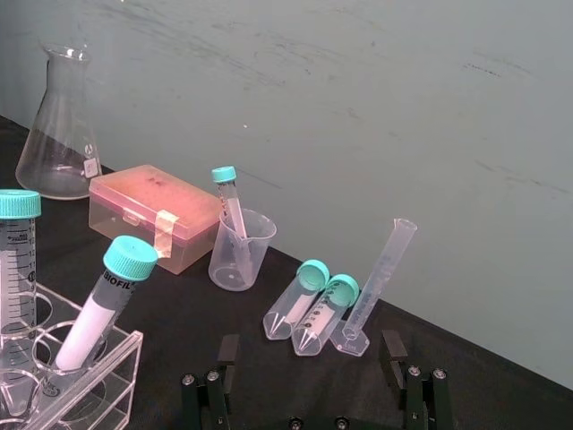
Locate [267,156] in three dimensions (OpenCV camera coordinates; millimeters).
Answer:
(-45, -127, 698)

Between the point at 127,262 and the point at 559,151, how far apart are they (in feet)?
2.071

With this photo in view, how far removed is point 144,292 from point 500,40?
586 millimetres

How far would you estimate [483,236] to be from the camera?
0.616 meters

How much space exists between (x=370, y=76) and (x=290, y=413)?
20.66 inches

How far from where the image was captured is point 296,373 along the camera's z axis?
0.286 m

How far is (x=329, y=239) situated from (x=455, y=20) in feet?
1.390

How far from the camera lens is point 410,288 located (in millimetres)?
694

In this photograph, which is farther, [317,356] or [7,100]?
[7,100]

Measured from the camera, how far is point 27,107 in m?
0.863

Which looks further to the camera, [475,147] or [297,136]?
[297,136]

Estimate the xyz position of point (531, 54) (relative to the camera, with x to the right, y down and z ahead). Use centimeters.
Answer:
(35.1, -24.2, 50.8)

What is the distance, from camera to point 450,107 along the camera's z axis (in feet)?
1.852

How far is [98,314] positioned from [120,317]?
133 millimetres

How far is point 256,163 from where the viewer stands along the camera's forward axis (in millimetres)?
711

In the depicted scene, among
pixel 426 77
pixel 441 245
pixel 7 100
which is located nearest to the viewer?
pixel 426 77

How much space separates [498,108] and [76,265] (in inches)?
23.77

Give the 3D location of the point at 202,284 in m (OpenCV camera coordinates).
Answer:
(-0.085, 0.062, 0.344)

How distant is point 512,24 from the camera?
504 mm

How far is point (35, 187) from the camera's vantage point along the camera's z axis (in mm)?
378

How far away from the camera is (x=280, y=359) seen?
0.293m

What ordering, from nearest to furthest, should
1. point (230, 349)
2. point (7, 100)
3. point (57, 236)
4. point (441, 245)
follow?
point (230, 349)
point (57, 236)
point (441, 245)
point (7, 100)

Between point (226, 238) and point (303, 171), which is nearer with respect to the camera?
point (226, 238)
